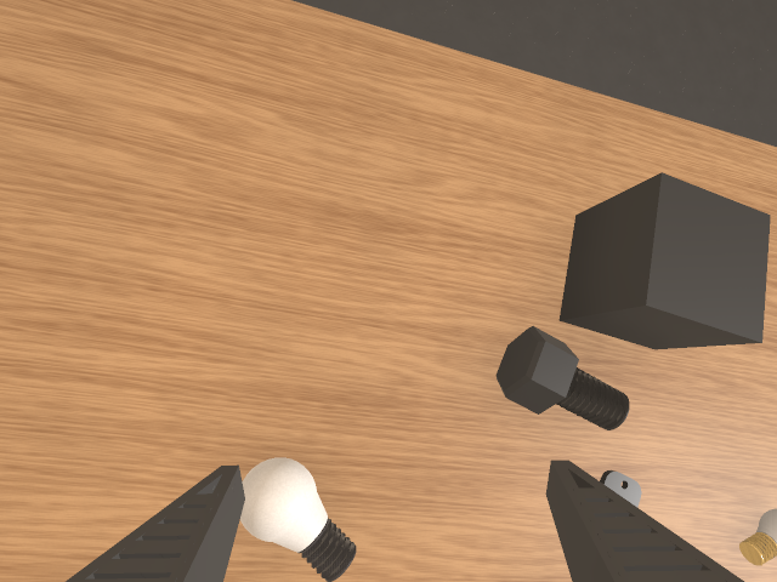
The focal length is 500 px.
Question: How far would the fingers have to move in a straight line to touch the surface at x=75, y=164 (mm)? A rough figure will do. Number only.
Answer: 180

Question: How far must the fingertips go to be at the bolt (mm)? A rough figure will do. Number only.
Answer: 100

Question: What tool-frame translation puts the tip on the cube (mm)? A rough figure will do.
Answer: 113 right / 31 up / 83 forward

